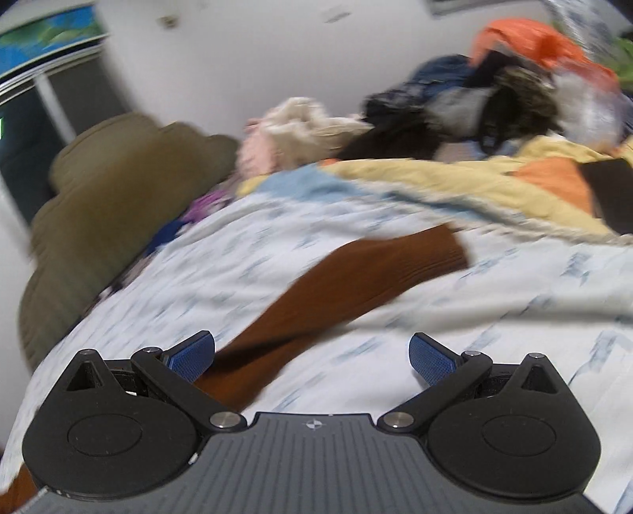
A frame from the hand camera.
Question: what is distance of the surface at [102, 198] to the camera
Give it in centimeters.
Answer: Somewhere near 124 centimeters.

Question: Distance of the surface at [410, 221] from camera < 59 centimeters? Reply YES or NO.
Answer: YES

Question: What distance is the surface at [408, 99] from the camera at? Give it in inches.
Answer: Somewhere near 26 inches.

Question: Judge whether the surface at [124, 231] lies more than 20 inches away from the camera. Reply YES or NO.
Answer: YES

